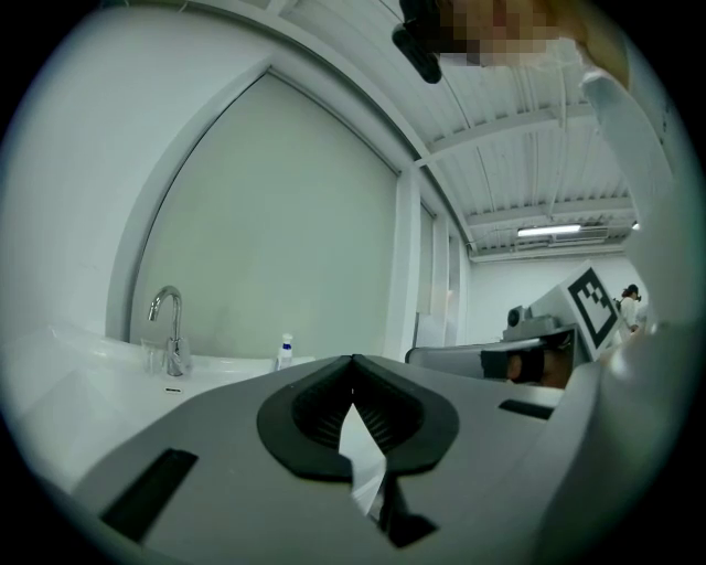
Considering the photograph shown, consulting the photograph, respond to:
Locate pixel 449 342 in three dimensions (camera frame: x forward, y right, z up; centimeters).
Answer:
(230.3, 156.3, -100.0)

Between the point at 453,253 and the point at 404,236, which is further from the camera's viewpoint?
the point at 453,253

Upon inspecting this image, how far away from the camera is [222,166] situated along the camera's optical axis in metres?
0.540

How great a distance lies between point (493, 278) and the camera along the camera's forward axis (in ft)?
9.540

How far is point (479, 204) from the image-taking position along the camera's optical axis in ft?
6.707

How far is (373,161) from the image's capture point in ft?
4.256

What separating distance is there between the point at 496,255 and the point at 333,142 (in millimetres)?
3635

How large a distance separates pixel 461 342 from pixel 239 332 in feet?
10.790

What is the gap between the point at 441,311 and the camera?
1873 millimetres

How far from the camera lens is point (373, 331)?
1.195m

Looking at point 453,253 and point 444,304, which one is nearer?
point 444,304

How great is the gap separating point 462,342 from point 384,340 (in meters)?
2.355

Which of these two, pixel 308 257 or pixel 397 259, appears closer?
pixel 308 257

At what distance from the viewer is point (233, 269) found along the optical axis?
1.966 ft

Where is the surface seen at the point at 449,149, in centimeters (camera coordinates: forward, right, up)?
(120.1, 94.2, 123.4)

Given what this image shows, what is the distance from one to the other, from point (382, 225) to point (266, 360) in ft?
3.996

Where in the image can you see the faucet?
(174, 355)

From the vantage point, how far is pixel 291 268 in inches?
30.88
